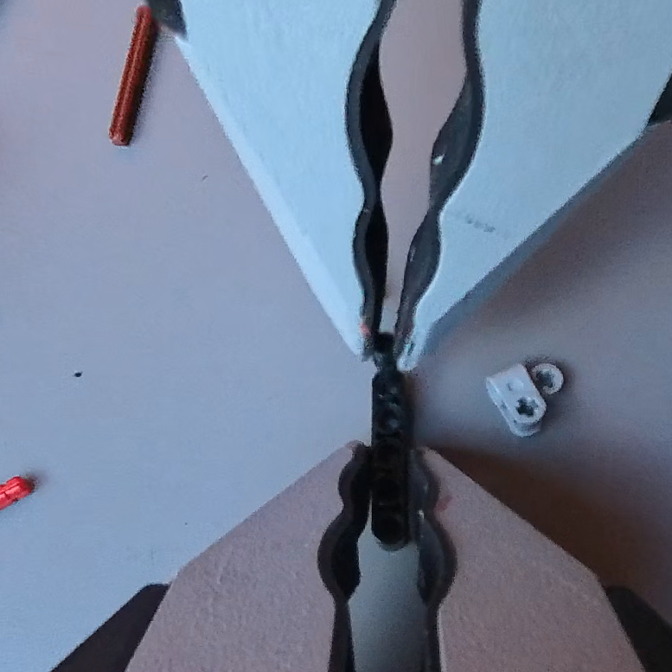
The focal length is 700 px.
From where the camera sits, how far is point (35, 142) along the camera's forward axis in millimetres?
210

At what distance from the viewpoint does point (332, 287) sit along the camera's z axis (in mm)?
123

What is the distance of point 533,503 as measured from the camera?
0.469 ft

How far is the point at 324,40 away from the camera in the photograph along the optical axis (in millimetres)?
95
